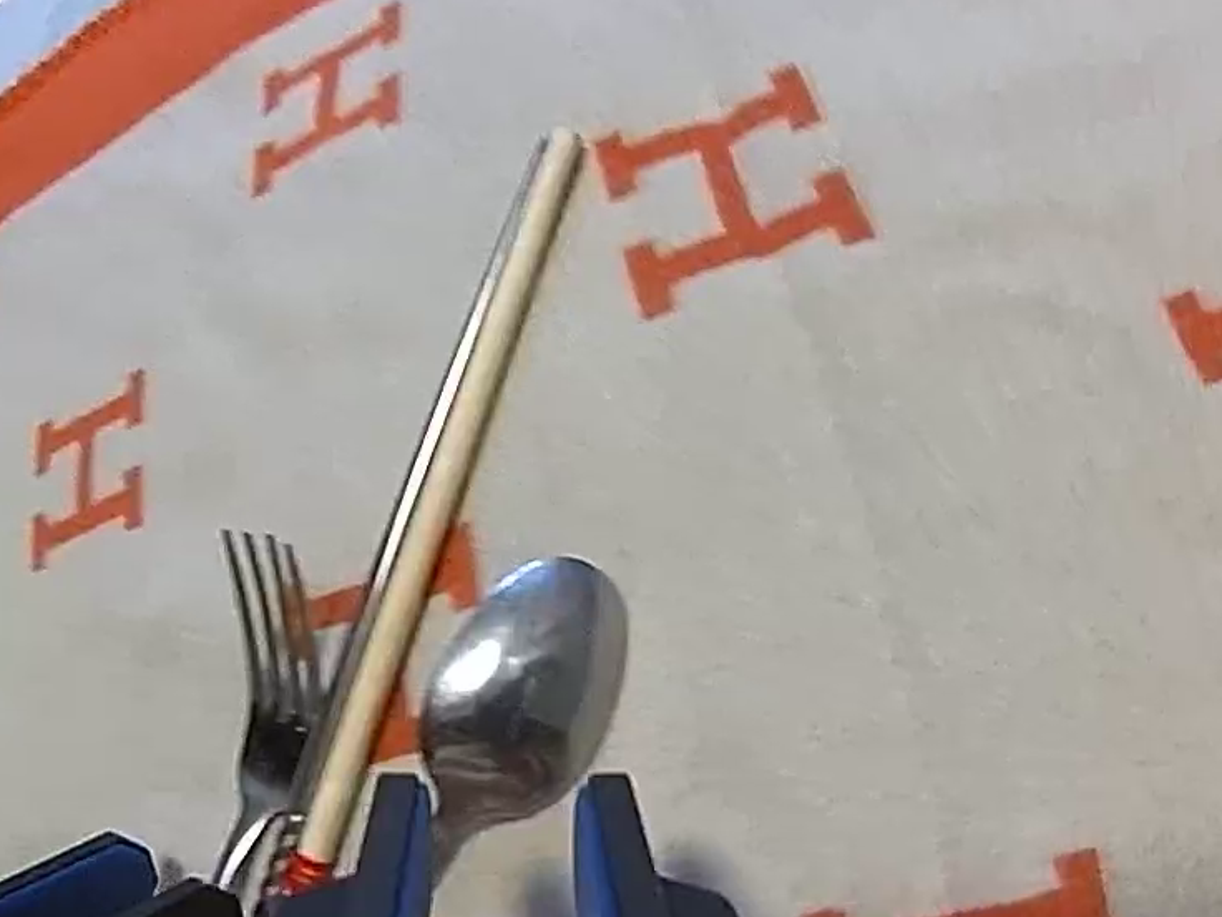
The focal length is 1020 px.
Input: To drag the cloth at 1173,366 away from the centre of the photo, which way should it be pulled, right or left?
Output: right
Input: If I exchange the positions of the spoon at 527,681 and the fork at 278,637, which way does the fork at 278,637 travel in this photo, right or left?
Output: right
Input: If you scanned the image starting at its left edge, which would you reach last, the fork at 278,637 or the spoon at 527,681?
Output: the spoon
Input: Imagine arms parked at each side of the frame. Which arm, right or left, would need to stretch less to reach the cloth at 1173,366?
Output: right
